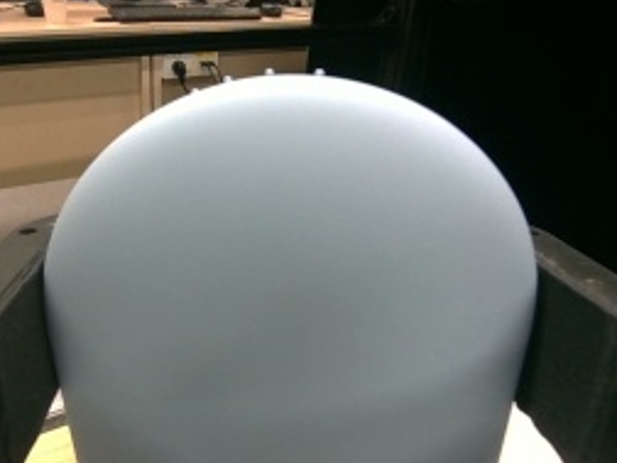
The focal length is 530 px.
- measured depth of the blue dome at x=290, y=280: 7 centimetres
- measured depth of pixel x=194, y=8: 159 centimetres
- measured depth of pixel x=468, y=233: 8 centimetres
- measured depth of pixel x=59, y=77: 134 centimetres
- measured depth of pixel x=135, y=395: 7 centimetres
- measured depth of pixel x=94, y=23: 134 centimetres
